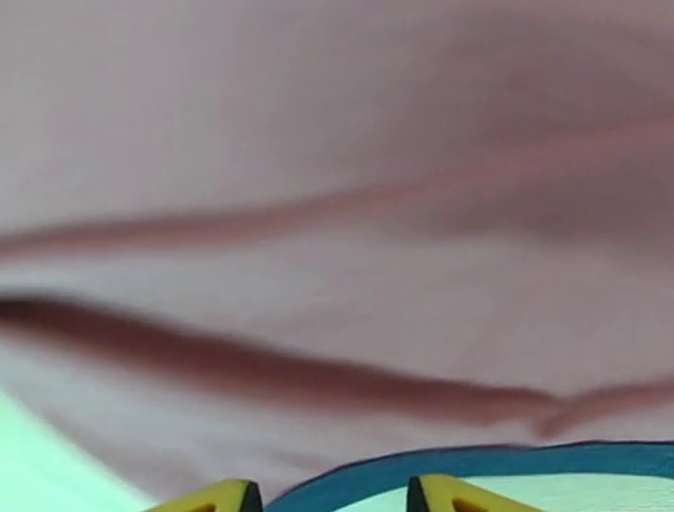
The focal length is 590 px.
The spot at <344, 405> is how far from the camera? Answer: 197 mm
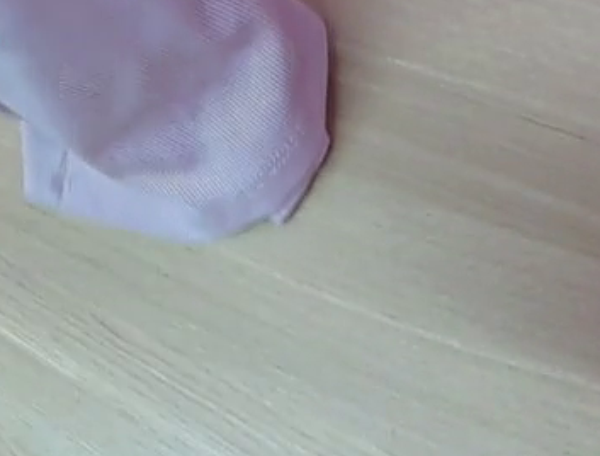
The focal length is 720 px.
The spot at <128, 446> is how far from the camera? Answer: 301 mm
